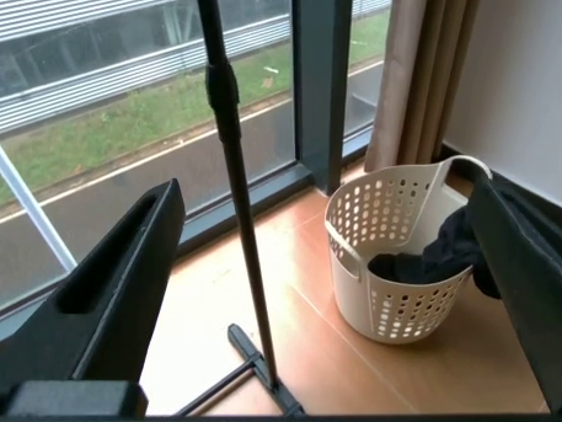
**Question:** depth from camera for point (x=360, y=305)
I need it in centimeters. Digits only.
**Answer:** 105.0

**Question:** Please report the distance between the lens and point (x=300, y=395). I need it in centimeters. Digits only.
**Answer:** 106.0

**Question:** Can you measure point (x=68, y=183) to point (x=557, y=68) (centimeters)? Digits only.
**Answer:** 156.9

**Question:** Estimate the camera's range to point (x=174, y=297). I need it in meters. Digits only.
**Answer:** 1.362

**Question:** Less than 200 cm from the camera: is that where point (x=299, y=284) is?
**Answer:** yes

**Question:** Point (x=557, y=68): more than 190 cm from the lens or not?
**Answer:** no

